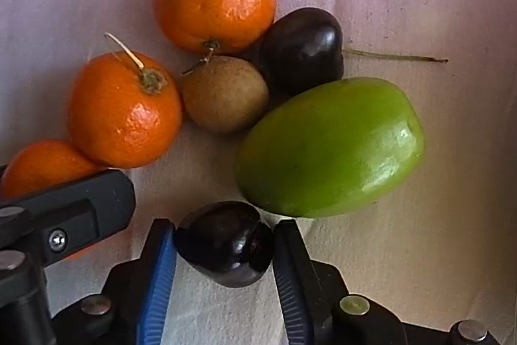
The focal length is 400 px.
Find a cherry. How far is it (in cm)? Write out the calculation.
Pixel: (226, 243)
Opposite edges: (200, 273), (257, 211)
Size in the image = √((257 − 200)² + (273 − 211)²) = 84 px
Physical size ≈ 2.4 cm
Distance from the camera = focal length × physical size ÷ size in the image = 400 × 2.4 ÷ 84 = 11.4 cm
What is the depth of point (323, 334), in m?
0.070
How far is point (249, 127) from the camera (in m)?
0.120
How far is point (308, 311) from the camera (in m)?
0.076
